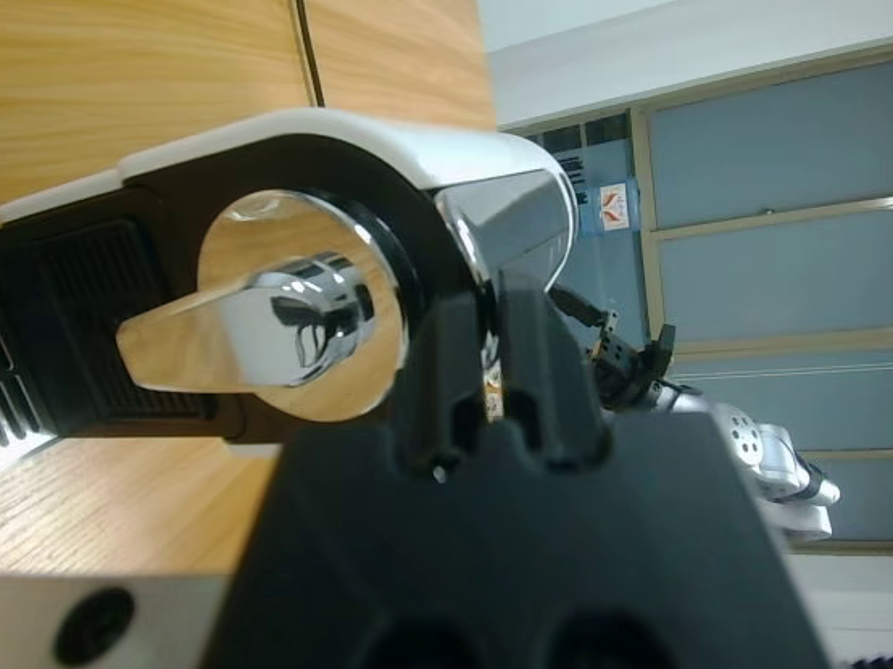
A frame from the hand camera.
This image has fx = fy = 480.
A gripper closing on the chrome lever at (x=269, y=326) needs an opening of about 2.6 cm.
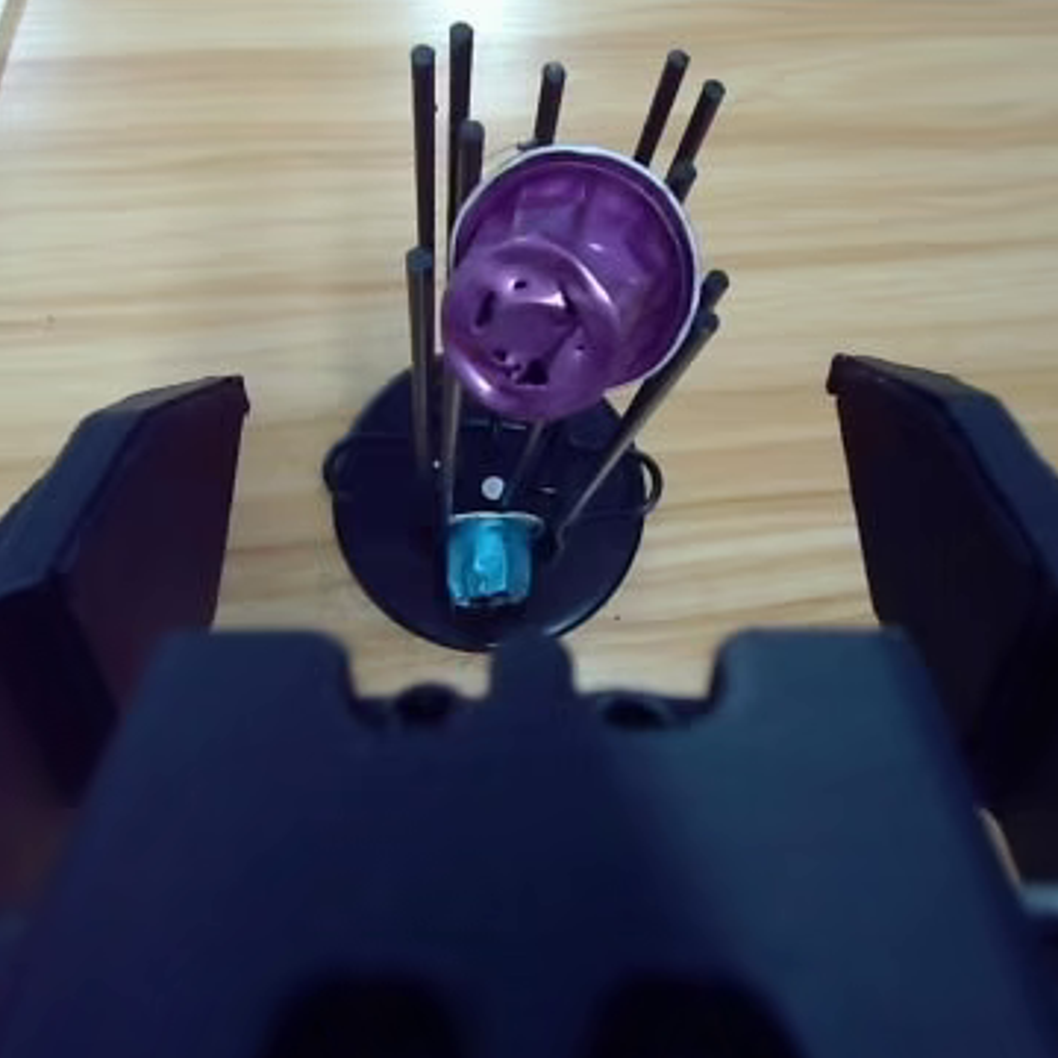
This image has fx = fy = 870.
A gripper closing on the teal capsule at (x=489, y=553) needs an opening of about 2.4 cm.
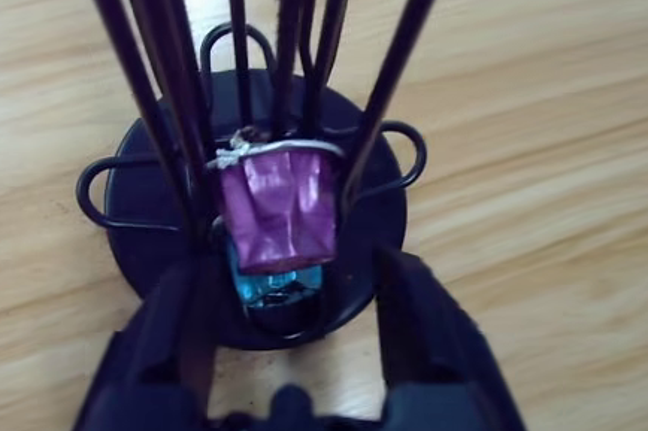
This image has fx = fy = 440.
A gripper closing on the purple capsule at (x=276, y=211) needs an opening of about 2.6 cm.
